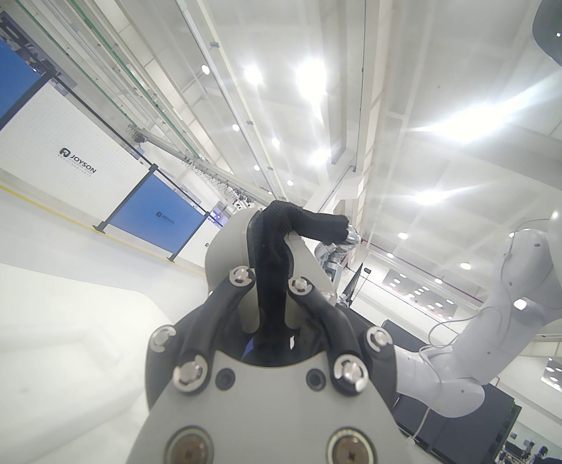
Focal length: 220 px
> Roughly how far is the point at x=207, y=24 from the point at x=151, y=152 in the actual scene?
about 3.75 metres
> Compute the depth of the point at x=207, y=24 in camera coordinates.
about 3.17 metres
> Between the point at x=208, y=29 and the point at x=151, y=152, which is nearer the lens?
the point at x=208, y=29
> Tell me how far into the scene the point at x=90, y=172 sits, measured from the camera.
about 2.36 metres
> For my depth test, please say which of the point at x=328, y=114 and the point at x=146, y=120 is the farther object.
the point at x=146, y=120
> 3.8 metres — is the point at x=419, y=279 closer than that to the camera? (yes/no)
no
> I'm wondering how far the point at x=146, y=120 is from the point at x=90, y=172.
about 4.10 metres
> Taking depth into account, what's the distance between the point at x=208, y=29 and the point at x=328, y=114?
about 2.41 metres
